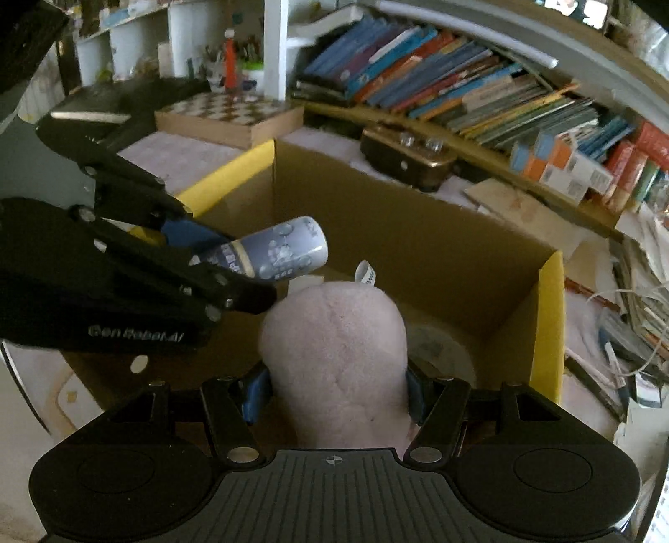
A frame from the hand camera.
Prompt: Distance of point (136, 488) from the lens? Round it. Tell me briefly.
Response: Around 4 centimetres.

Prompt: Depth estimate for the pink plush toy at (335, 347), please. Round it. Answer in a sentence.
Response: It's 11 centimetres away.

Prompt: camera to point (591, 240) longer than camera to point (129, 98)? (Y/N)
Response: N.

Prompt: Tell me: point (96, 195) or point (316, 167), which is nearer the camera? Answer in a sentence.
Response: Point (96, 195) is closer.

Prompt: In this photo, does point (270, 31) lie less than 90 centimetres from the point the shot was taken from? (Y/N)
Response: Y.

